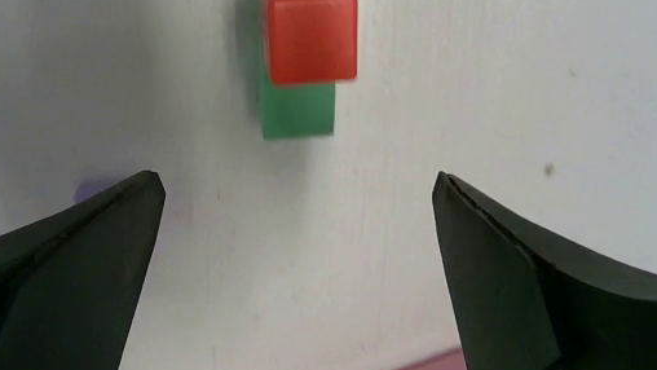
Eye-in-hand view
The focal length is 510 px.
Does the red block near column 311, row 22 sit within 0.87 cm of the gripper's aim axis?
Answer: No
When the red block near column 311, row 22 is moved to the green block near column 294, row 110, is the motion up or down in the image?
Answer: Down
